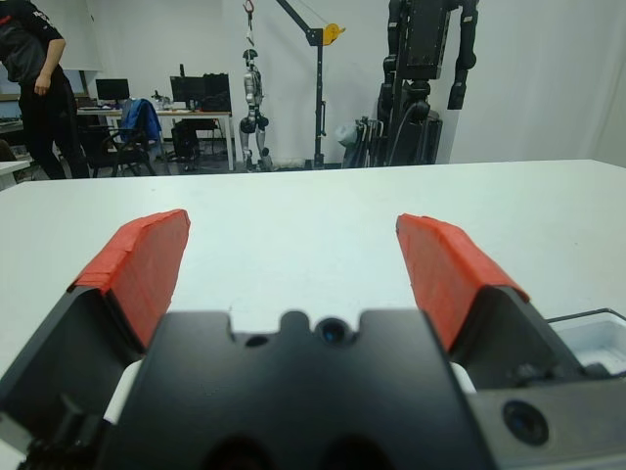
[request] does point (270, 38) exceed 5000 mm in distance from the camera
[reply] No
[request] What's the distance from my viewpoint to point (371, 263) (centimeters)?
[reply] About 32.2 cm
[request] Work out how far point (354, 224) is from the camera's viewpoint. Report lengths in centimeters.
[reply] About 43.3 cm
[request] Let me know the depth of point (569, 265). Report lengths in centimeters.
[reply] About 30.5 cm
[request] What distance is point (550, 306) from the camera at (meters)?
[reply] About 0.245 m
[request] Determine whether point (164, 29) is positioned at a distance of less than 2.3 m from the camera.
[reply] No
